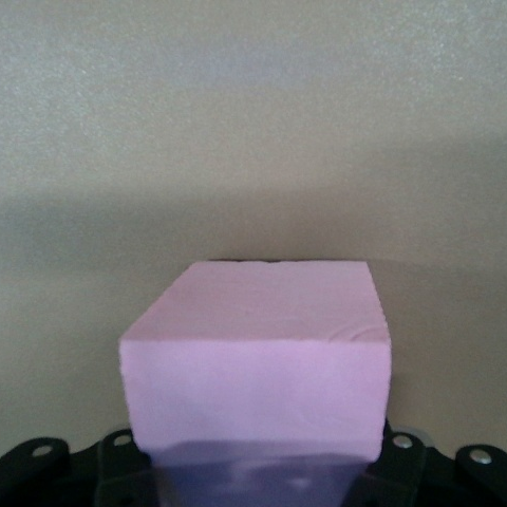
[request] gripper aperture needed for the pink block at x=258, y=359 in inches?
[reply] 2.5
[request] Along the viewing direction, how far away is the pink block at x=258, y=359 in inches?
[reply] 3.7
